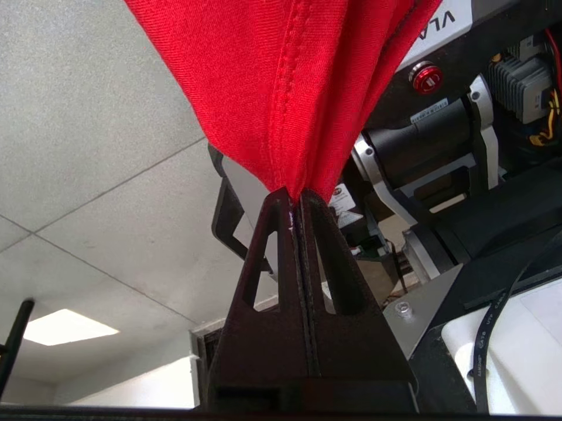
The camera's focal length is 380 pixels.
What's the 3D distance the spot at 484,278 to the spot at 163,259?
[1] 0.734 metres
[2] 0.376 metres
1
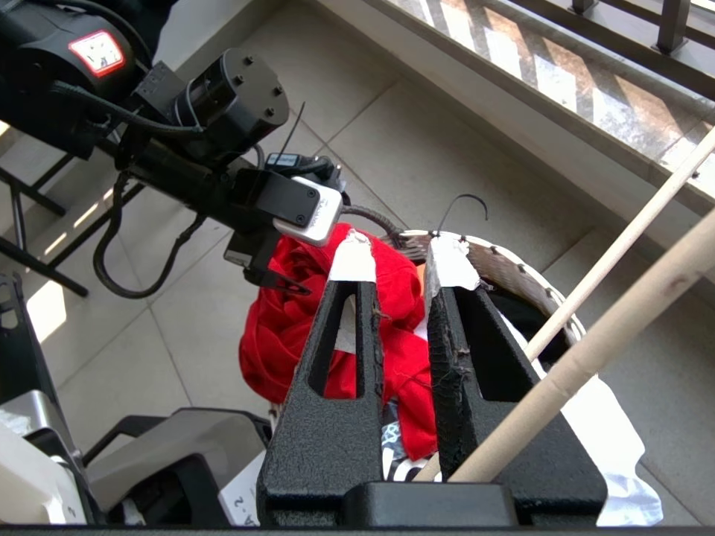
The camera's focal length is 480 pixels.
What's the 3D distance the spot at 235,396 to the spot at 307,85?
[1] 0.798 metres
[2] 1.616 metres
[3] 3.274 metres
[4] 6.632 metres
1
